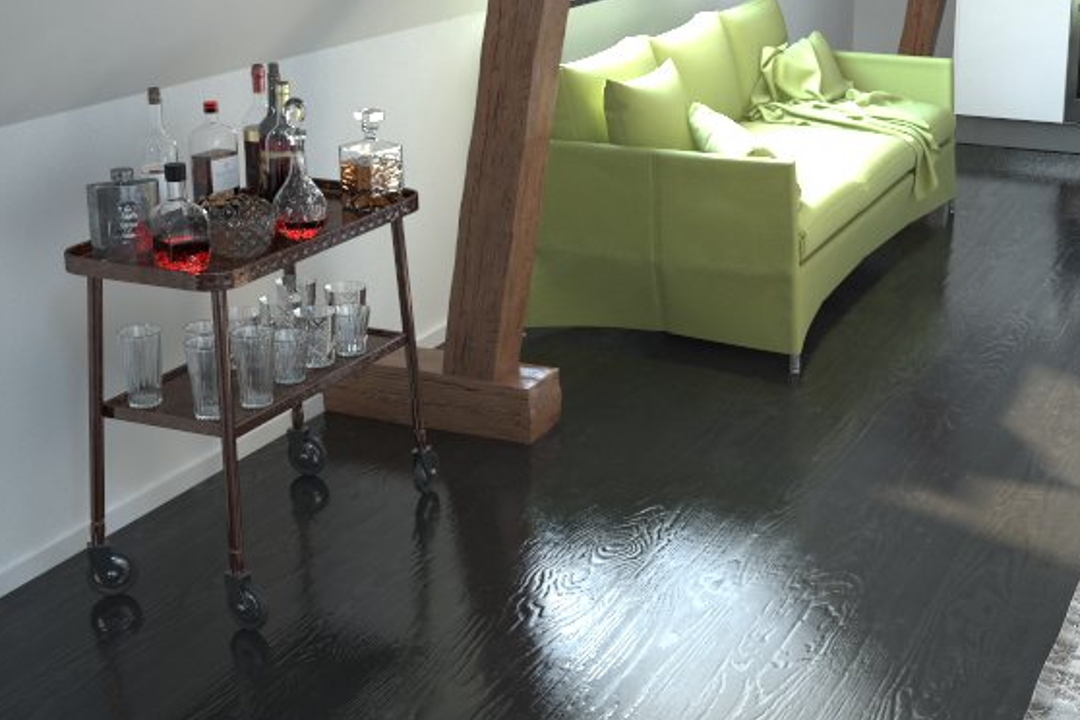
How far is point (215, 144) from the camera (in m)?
3.583
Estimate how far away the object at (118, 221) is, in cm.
332.6
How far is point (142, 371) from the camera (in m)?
3.393
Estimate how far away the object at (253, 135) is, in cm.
378.6
